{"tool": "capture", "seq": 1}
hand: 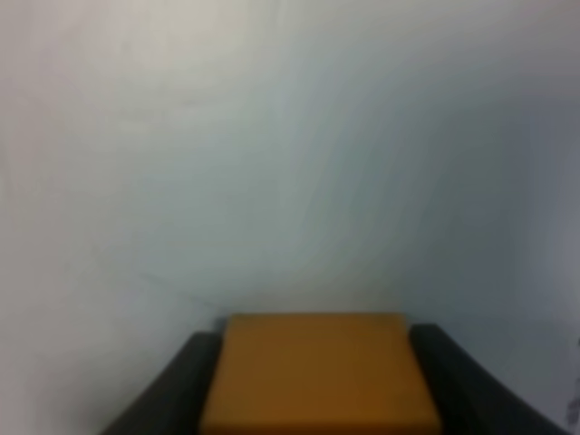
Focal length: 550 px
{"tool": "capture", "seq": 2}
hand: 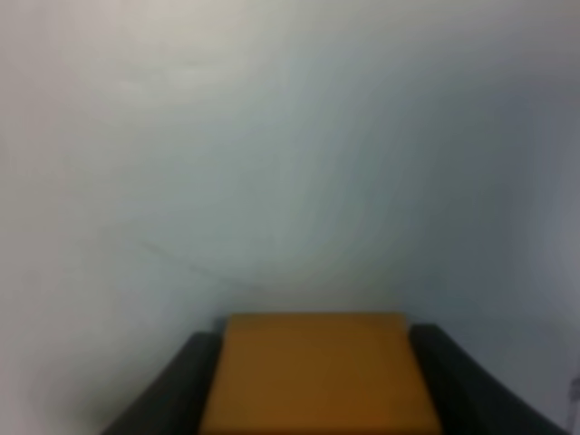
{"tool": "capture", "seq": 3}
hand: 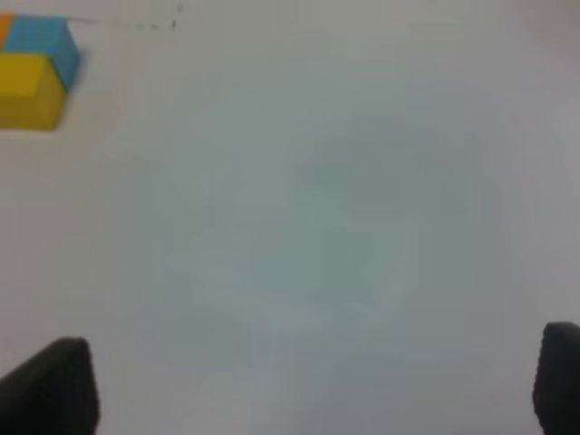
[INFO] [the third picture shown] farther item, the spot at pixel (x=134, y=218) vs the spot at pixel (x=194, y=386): The spot at pixel (x=134, y=218)
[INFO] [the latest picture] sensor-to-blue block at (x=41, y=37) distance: 425 mm
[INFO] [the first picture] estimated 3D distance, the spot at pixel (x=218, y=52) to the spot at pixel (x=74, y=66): 30 mm
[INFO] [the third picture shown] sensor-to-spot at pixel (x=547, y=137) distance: 442 mm
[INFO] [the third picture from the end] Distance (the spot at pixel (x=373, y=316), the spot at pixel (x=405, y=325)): 8 mm
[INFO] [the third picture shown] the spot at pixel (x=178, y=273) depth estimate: 376 mm
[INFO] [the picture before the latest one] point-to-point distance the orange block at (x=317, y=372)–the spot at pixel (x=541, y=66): 78 mm
